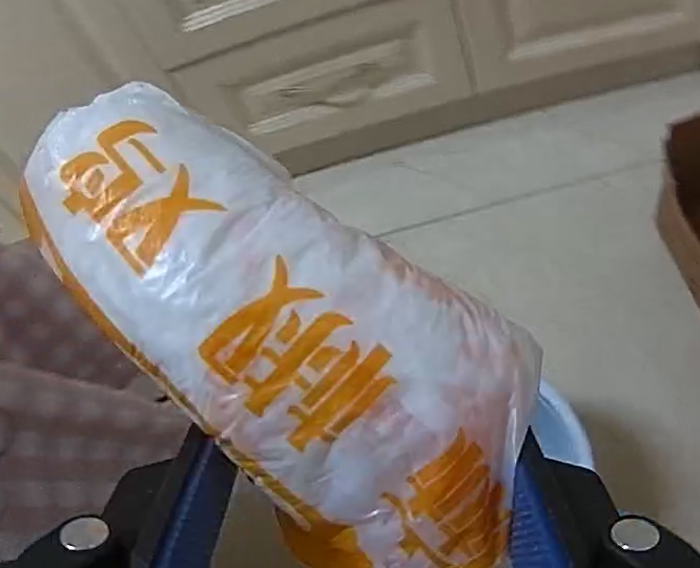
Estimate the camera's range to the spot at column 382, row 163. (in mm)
1033 mm
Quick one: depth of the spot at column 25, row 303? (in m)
0.365 m
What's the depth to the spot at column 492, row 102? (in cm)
96.1 cm
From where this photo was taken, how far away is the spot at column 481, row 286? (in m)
0.883 m
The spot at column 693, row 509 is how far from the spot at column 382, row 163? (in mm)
693 mm
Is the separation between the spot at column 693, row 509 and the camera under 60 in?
yep
